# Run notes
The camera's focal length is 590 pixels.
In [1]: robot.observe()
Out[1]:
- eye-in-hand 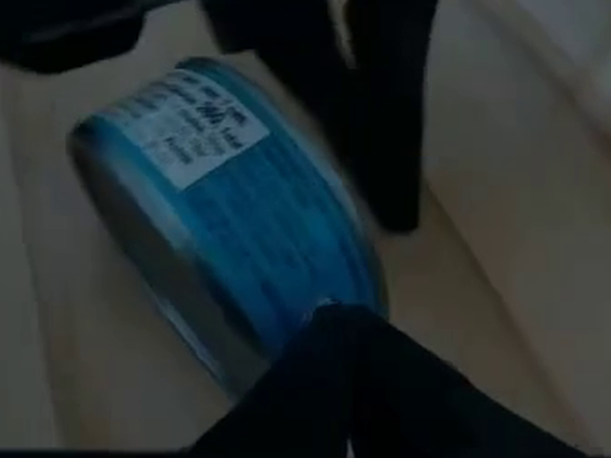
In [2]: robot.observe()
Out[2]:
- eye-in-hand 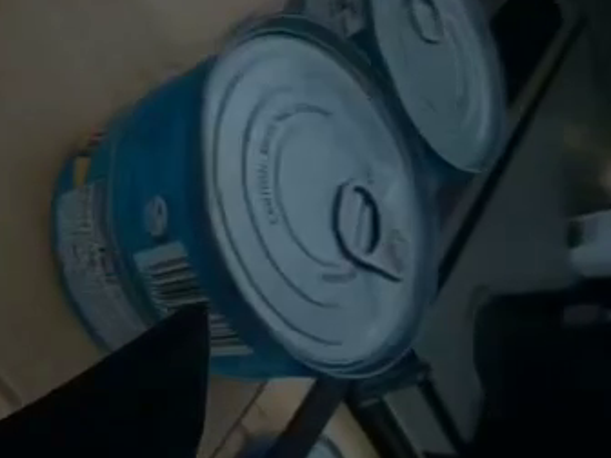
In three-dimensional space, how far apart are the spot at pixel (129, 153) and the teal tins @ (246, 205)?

32 millimeters

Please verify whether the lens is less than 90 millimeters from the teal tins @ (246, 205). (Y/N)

N

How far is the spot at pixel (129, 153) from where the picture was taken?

132 millimeters

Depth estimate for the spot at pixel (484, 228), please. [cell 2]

2395 millimeters

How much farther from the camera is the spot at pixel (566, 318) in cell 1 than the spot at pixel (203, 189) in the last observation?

71 millimeters

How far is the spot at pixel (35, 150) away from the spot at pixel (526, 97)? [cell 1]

193 millimeters

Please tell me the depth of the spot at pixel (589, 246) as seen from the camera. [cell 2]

2864 millimeters

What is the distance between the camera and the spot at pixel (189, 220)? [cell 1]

106 millimeters

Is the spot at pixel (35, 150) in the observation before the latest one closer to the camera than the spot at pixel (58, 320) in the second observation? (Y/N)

N

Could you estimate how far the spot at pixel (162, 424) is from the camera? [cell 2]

77 millimeters

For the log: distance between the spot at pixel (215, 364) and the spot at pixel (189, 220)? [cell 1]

65 millimeters

